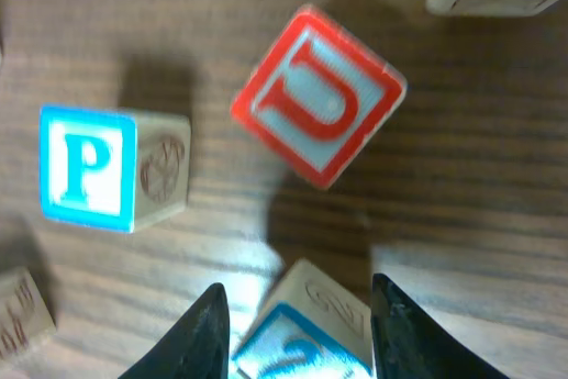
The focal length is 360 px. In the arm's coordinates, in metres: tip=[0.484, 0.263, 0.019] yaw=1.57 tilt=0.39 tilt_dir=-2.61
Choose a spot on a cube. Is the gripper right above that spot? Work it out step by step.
Cube: at (113, 153)
Where the gripper would land: (289, 310)
Offset right in the image ~ -0.045 m
Offset up in the image ~ 0.042 m
Image right, in the arm's axes = (cos(yaw), sin(yaw)) = (cos(1.57), sin(1.57)) = (0.001, 1.000)
Image up, in the arm's axes = (-sin(yaw), cos(yaw)) = (-1.000, 0.001)
Move = offset right * image right + offset up * image up = -0.045 * (0.001, 1.000) + 0.042 * (-1.000, 0.001) = (-0.042, -0.045) m
New position = tip + move = (0.484, 0.263) + (-0.042, -0.045) = (0.442, 0.218) m
Distance to move = sqrt((-0.042)**2 + (-0.045)**2) = 0.062 m
Lined up (within 0.02 m)? 0.062 >= 0.02, so no
